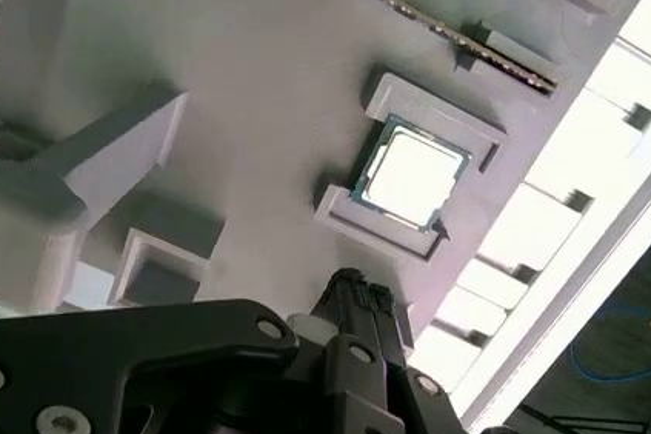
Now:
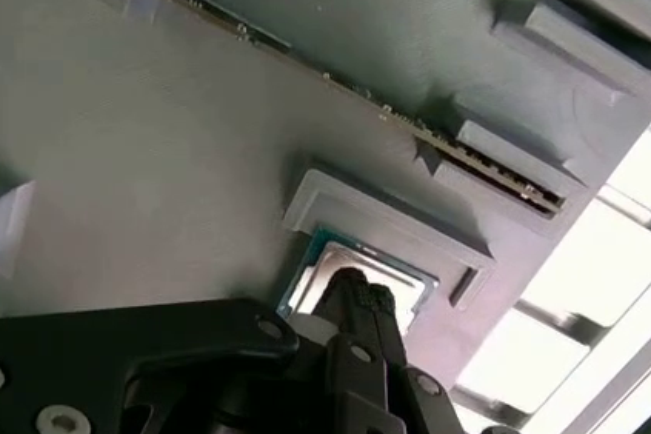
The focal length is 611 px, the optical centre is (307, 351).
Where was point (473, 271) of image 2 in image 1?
[496, 146]
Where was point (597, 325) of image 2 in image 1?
[588, 197]
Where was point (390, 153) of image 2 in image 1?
[439, 59]
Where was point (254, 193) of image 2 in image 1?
[342, 96]
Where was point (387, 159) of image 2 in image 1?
[435, 68]
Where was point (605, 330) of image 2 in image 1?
[592, 200]
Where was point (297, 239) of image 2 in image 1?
[373, 127]
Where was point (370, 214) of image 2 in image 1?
[425, 105]
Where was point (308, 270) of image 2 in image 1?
[382, 148]
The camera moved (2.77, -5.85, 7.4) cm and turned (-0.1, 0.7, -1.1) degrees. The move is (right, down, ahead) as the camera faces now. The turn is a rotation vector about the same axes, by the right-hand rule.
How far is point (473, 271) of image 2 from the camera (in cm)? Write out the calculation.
Same point in image 1: (496, 146)
Lens distortion: small
Without the rotation = (496, 146) rotated by (0.1, -0.7, 1.1) degrees = (492, 149)
Shift in y = 149 - 271 = -122 px
Pixels from centre = 149 - 351 = -202 px
Depth = (focal length * move down - pixels from centre * move ahead) / shift = (611 * (-5.85) - (-202) * 7.4) / (-122) = (-3574.35 - (-1494.8)) / (-122) = -2079.55 / (-122) = 17.0 cm
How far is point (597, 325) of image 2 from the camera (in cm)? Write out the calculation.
Same point in image 1: (588, 197)
Lens distortion: small
Without the rotation = (588, 197) rotated by (0.1, -0.7, 1.1) degrees = (582, 202)
Shift in y = 202 - 325 = -123 px
Pixels from centre = 202 - 351 = -149 px
Depth = (focal length * move down - pixels from centre * move ahead) / shift = (611 * (-5.85) - (-149) * 7.4) / (-123) = (-3574.35 - (-1102.6)) / (-123) = -2471.75 / (-123) = 20.1 cm
